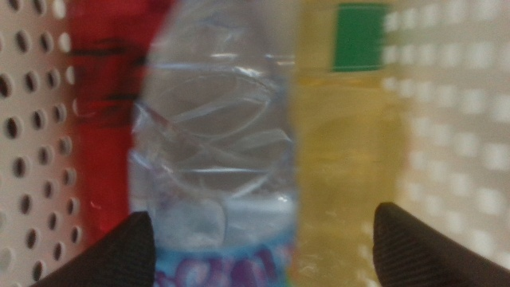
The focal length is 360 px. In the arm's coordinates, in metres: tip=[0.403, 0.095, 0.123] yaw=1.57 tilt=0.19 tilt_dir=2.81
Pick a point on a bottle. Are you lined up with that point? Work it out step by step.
Bottle: at (339, 41)
Going straight down, the gripper lands at: (252, 159)
Error right in the image: about 0.054 m
Error up in the image: about 0.071 m
Image right, in the arm's axes = (cos(yaw), sin(yaw)) = (cos(1.57), sin(1.57)) = (0.001, 1.000)
Image up, in the arm's axes = (-sin(yaw), cos(yaw)) = (-1.000, 0.001)
Move = error right * image right + error up * image up = 0.054 * (0.001, 1.000) + 0.071 * (-1.000, 0.001) = (-0.071, 0.054) m
Target = tip + move = (0.403, 0.095) + (-0.071, 0.054) = (0.332, 0.149) m
Length of the move = sqrt((-0.071)^2 + 0.054^2) = 0.089 m
Lined up (within 0.02 m)? 0.089 >= 0.02, so no
